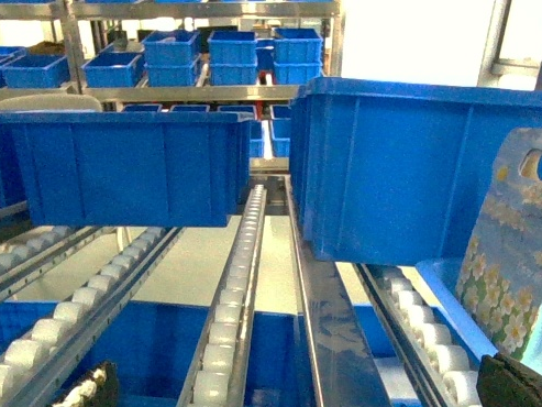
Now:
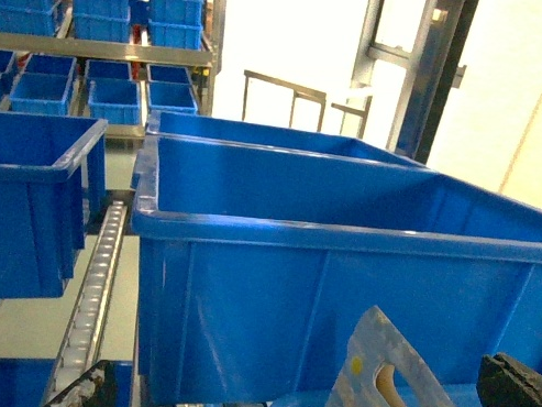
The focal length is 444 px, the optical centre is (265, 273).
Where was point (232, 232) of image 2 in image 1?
[391, 90]
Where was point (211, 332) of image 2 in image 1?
[369, 188]
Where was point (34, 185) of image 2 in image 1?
[214, 128]
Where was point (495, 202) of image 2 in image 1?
out of view
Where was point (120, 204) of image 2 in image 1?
[260, 186]
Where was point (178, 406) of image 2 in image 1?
[337, 264]
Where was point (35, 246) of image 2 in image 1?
[210, 182]
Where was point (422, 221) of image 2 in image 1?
out of view
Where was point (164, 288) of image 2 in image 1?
[335, 142]
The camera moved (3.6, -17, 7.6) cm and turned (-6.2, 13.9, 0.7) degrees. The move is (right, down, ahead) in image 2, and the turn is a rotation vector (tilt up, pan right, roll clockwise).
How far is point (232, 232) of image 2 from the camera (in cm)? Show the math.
Same point in image 1: (391, 90)
Lens distortion: small
Without the rotation = (391, 90) rotated by (6.2, -13.9, -0.7) degrees = (281, 38)
Disparity in y = 38 - 232 = -194 px
Pixels from centre = 38 - 273 = -235 px
Depth = (focal length * move down - pixels from centre * move ahead) / disparity = (444 * (-17) - (-235) * 7.6) / (-194) = (-7548 - (-1786)) / (-194) = -5762 / (-194) = 29.7 cm
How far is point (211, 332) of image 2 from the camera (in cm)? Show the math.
Same point in image 1: (369, 188)
Lens distortion: small
Without the rotation = (369, 188) rotated by (6.2, -13.9, -0.7) degrees = (259, 139)
Disparity in y = 139 - 332 = -193 px
Pixels from centre = 139 - 273 = -134 px
Depth = (focal length * move down - pixels from centre * move ahead) / disparity = (444 * (-17) - (-134) * 7.6) / (-193) = (-7548 - (-1018.4)) / (-193) = -6529.6 / (-193) = 33.8 cm
